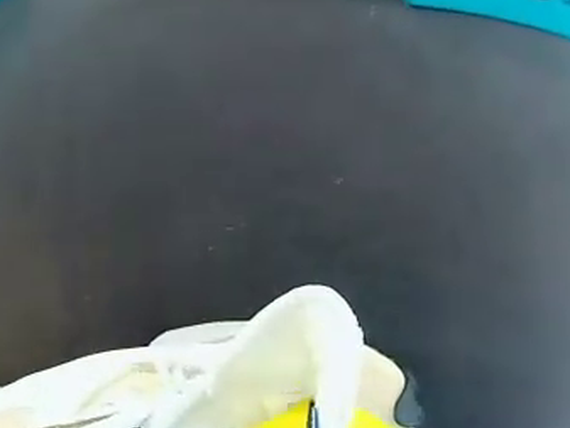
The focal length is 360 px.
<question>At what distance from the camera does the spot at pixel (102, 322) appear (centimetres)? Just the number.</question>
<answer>17.0</answer>
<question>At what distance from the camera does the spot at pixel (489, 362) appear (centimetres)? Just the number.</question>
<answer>16.8</answer>
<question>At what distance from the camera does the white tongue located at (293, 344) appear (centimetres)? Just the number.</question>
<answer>11.0</answer>
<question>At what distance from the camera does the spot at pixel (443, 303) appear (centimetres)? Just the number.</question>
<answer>17.8</answer>
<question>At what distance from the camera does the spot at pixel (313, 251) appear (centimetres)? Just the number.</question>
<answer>18.4</answer>
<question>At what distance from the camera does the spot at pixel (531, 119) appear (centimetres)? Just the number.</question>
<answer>21.9</answer>
